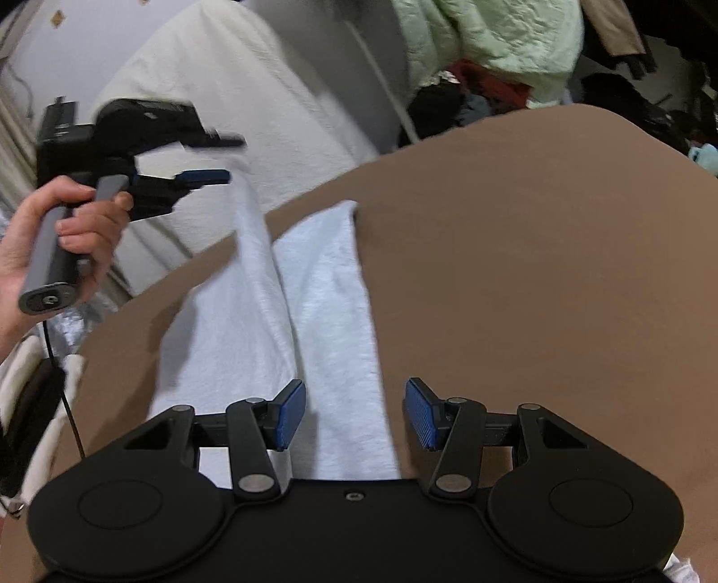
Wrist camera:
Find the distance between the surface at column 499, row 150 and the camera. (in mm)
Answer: 330mm from the camera.
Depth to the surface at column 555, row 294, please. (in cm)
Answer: Looks like 18.4cm.
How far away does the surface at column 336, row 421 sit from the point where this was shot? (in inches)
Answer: I'd say 7.7in.
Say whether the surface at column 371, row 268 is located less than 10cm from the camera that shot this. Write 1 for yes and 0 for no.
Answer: 0
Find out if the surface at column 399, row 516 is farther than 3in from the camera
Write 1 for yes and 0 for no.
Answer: 0
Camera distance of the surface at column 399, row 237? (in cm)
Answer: It's roughly 30.8cm from the lens.
